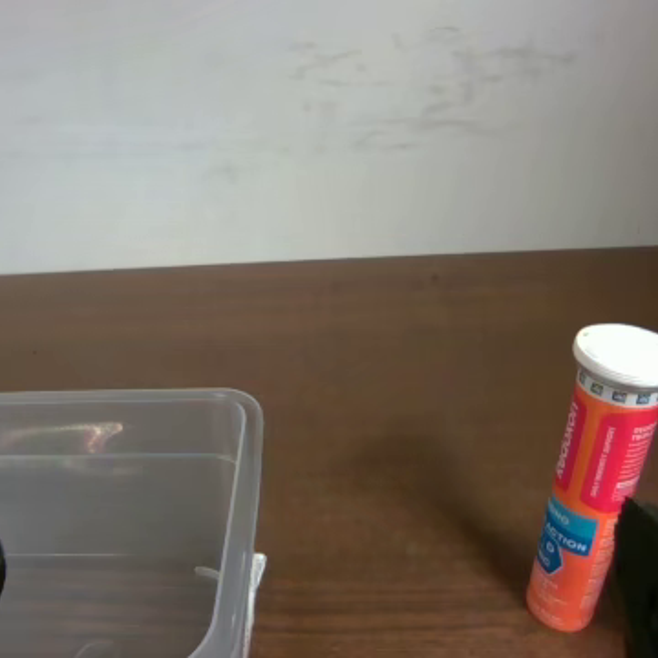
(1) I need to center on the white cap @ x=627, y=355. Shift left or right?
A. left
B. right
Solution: B
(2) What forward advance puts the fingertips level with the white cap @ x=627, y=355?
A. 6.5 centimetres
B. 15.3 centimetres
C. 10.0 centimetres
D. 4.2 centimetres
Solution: C
